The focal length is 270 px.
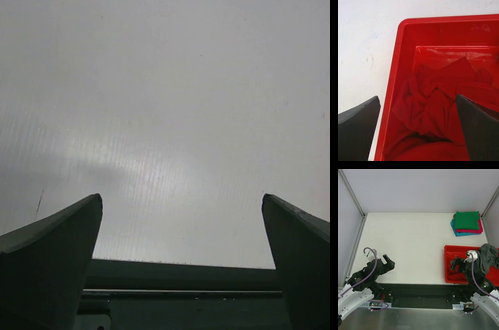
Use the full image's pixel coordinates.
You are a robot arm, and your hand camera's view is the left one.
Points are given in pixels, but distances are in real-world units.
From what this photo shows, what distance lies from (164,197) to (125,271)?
85 mm

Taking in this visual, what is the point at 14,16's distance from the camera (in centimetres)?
23.9

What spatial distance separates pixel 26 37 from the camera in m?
0.242

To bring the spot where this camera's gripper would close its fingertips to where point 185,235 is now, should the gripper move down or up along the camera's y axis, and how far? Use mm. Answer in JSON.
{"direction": "down", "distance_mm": 58}

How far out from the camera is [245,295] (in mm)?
334

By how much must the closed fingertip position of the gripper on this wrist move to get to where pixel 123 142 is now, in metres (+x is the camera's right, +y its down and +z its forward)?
(-0.049, -0.042, 0.125)

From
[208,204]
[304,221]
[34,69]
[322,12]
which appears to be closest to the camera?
[304,221]

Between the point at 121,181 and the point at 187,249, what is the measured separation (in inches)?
4.20

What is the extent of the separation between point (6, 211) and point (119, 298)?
13.5 cm

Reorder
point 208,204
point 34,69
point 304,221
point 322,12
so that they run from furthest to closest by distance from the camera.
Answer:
point 322,12 → point 208,204 → point 34,69 → point 304,221

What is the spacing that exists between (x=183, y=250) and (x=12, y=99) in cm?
22.0

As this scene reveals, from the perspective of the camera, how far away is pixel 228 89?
320 mm

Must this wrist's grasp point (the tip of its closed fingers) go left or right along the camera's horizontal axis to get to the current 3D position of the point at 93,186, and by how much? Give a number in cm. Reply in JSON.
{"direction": "left", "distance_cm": 7.5}

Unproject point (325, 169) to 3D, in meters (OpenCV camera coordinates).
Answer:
(0.238, 0.007, 0.388)

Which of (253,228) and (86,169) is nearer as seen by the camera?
(86,169)

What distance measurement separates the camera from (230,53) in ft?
1.050

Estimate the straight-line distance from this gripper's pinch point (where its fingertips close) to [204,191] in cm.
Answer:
16.4

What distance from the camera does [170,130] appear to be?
29.2 centimetres

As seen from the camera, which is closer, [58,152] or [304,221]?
[304,221]

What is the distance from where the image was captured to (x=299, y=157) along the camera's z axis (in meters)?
0.365

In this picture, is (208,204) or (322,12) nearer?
(208,204)

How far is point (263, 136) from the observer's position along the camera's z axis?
340mm

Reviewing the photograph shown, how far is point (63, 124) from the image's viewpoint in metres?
0.253

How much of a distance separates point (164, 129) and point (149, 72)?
0.197 feet

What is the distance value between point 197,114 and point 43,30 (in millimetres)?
165

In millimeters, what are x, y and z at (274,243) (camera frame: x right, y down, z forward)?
(52, 38, 128)

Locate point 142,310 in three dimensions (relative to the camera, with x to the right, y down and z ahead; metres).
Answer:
(-0.023, 0.152, 0.283)
